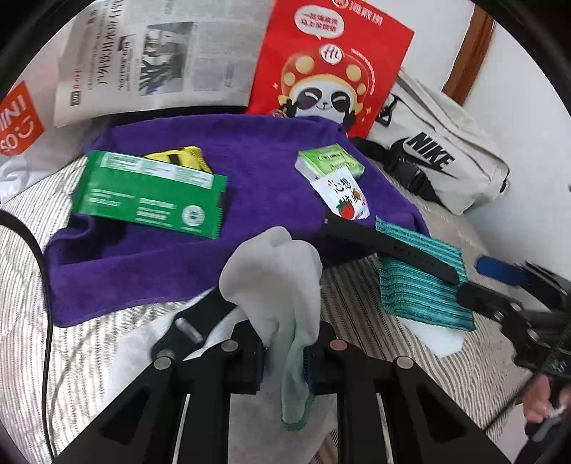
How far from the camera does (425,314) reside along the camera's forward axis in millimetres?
126

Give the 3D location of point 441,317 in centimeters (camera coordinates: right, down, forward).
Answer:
(11.9, 5.2, 12.6)

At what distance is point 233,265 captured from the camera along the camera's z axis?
86 millimetres

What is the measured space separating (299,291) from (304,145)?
0.271m

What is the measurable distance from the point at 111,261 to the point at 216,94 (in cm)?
24.9

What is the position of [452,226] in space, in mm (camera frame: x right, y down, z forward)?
(316, -40, 317)

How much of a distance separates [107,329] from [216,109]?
0.288 meters

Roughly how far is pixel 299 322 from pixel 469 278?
321mm

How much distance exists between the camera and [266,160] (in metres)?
0.252

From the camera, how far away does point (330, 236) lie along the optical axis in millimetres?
153

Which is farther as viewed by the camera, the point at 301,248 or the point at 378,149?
the point at 378,149

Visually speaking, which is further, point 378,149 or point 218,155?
point 378,149

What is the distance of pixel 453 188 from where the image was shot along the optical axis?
31.2 centimetres

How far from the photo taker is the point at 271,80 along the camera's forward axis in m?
0.239

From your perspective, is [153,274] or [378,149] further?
[378,149]

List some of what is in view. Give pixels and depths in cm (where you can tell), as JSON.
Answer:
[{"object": "red panda bag", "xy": [332, 68], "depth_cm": 23.6}, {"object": "newspaper", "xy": [161, 57]}, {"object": "white sachet", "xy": [346, 198], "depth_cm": 21.8}, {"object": "small green box", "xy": [330, 161], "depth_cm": 23.3}, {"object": "green wipes pack", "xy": [150, 193], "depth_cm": 14.2}, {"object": "Nike bag", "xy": [439, 161], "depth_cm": 30.0}]

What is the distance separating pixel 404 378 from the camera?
0.058 metres

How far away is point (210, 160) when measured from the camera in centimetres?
22.5
